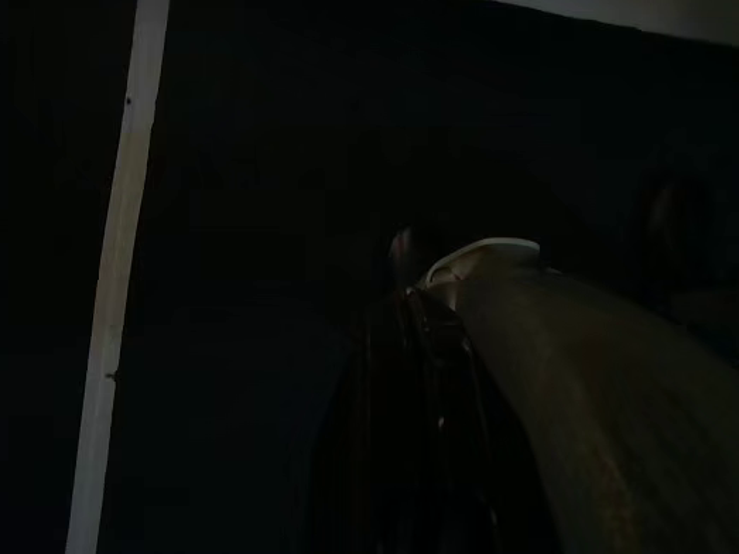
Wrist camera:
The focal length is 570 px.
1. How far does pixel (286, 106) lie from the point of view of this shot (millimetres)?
602
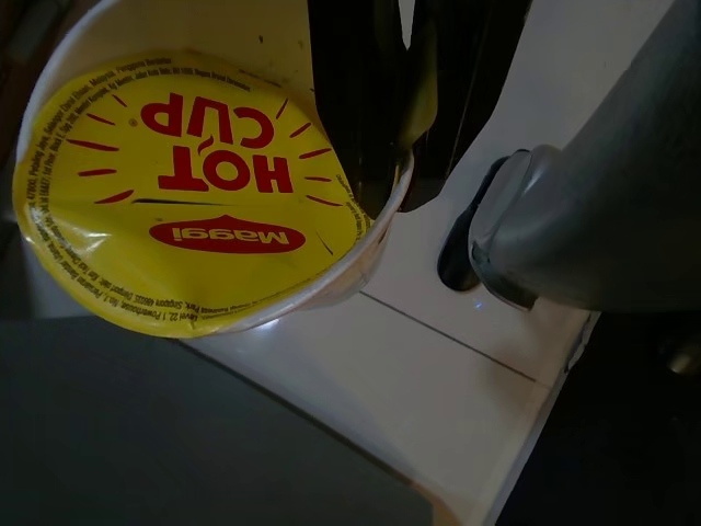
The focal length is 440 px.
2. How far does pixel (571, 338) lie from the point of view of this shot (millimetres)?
604
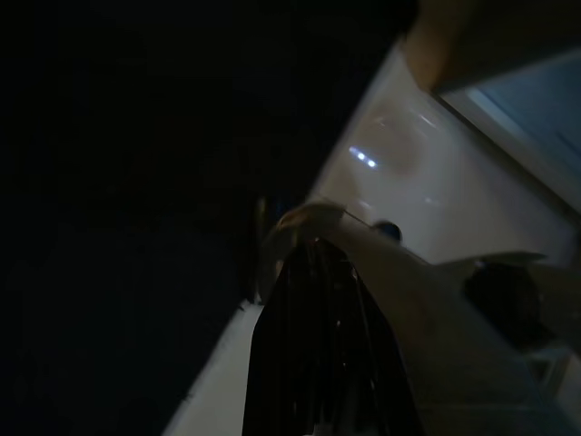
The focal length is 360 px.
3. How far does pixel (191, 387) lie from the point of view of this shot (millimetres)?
622
